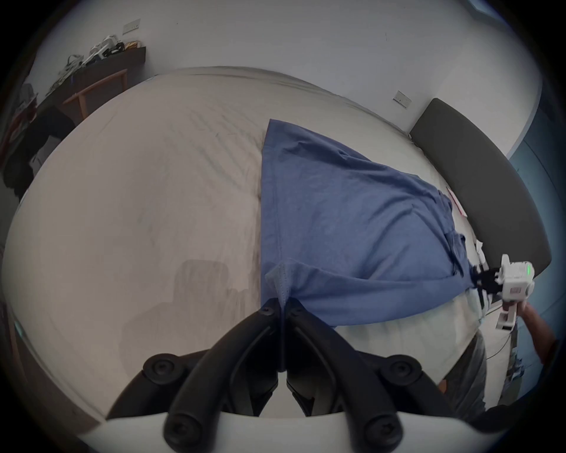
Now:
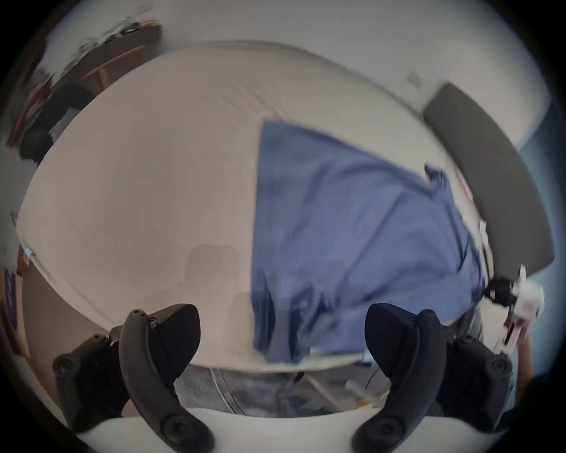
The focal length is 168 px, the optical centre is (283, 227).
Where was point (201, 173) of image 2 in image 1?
[175, 276]
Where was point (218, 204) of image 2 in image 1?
[204, 320]
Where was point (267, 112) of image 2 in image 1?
[249, 160]
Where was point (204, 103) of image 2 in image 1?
[172, 153]
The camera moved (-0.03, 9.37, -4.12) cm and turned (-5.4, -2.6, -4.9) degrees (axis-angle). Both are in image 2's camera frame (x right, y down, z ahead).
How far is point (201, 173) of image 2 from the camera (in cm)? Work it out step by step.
Match in image 1: (175, 276)
Lens distortion: too large to triangulate
Estimated depth ≈ 18.8 cm
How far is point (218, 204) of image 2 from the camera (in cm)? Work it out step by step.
Match in image 1: (204, 320)
Lens distortion: too large to triangulate
Estimated depth ≈ 18.1 cm
